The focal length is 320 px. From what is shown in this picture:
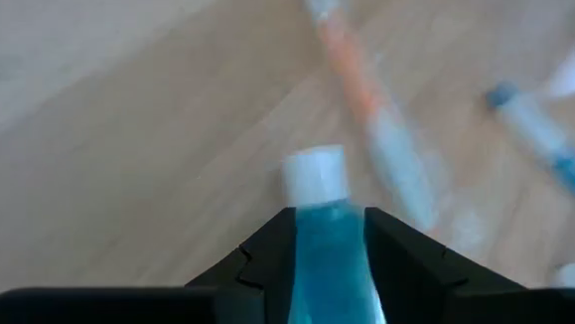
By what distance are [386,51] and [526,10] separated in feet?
0.460

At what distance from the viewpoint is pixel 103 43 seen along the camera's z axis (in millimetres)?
106

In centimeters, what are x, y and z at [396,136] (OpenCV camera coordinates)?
(5.2, -1.2, 15.1)

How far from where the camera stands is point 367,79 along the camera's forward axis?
149mm

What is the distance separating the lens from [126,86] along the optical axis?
0.107 metres

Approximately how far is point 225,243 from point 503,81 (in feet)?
0.621

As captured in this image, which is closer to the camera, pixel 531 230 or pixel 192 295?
pixel 192 295

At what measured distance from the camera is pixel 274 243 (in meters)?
0.078

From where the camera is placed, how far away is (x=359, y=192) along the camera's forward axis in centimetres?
13.8

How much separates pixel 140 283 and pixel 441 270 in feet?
0.285

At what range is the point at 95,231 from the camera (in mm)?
98

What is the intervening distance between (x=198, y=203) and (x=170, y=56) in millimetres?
52

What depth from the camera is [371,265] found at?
9.7 cm

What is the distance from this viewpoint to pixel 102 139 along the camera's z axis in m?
0.102

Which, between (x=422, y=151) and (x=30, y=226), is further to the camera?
(x=422, y=151)

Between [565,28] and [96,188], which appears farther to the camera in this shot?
[565,28]

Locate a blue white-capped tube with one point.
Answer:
[321, 224]

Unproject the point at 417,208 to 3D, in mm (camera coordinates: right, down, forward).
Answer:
(61, 22, 149)
